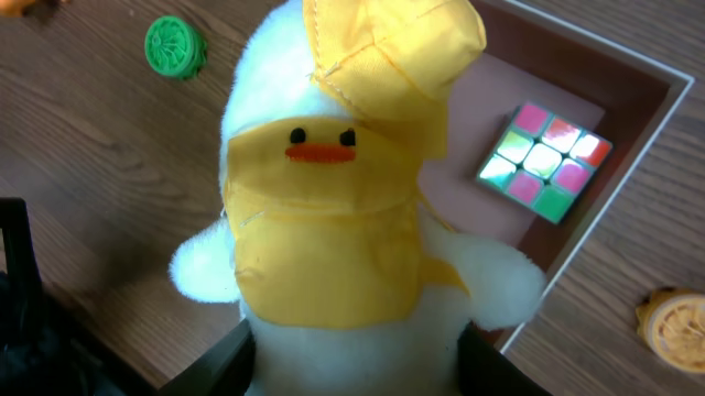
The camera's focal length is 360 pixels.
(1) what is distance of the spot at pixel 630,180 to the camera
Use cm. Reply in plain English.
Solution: Measured from the camera, the spot at pixel 630,180 is 25.3 cm away.
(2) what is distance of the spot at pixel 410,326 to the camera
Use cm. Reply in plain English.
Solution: Measured from the camera, the spot at pixel 410,326 is 7.4 cm away.
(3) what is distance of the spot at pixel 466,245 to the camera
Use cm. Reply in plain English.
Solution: Measured from the camera, the spot at pixel 466,245 is 8.8 cm away.
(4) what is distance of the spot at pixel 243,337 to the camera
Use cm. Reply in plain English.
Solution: Measured from the camera, the spot at pixel 243,337 is 7.5 cm away.
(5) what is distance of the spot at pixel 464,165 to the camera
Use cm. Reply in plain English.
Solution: Measured from the camera, the spot at pixel 464,165 is 28.6 cm away.
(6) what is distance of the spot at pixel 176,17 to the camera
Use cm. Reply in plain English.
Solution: Measured from the camera, the spot at pixel 176,17 is 34.2 cm away.
